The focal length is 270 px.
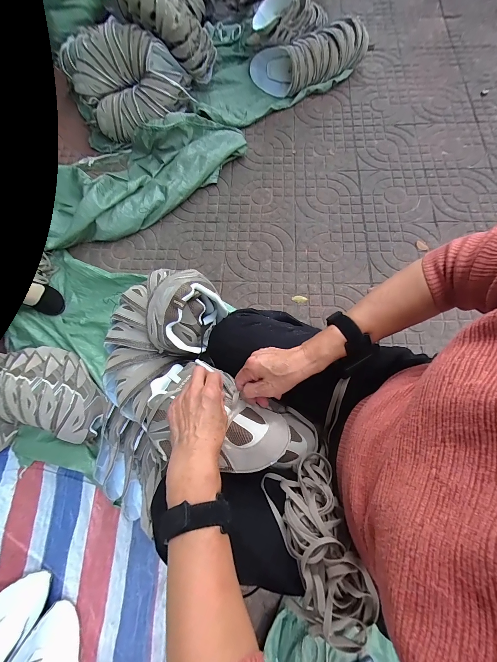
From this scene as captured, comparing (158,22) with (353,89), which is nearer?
(158,22)

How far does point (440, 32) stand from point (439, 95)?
33.6 cm

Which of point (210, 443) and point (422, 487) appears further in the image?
point (210, 443)

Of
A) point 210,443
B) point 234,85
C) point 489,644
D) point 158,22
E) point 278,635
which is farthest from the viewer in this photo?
point 234,85

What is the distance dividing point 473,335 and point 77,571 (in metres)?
0.957

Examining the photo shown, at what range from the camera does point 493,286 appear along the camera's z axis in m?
0.251

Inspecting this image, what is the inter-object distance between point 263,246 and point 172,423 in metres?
0.745

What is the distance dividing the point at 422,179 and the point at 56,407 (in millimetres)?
1382

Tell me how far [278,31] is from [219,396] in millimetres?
1303

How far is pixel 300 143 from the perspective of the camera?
1060 millimetres

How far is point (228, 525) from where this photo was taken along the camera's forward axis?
274 millimetres

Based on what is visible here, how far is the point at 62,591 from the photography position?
638 mm

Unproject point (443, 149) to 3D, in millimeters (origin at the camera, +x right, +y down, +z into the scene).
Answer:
(752, -699, 1038)

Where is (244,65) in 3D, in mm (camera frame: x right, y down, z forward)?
(-17, -1050, 1064)

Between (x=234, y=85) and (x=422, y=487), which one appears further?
(x=234, y=85)

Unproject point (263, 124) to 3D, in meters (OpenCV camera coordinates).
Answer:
(0.060, -0.822, 1.071)

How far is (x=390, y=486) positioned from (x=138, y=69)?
1.306 m

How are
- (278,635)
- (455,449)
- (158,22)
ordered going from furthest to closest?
1. (158,22)
2. (278,635)
3. (455,449)

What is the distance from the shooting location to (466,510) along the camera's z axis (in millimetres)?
173

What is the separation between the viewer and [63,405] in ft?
2.096

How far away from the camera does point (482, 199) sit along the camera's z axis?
3.151 feet

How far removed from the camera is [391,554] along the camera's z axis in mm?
199

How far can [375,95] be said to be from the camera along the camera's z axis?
112.4 cm
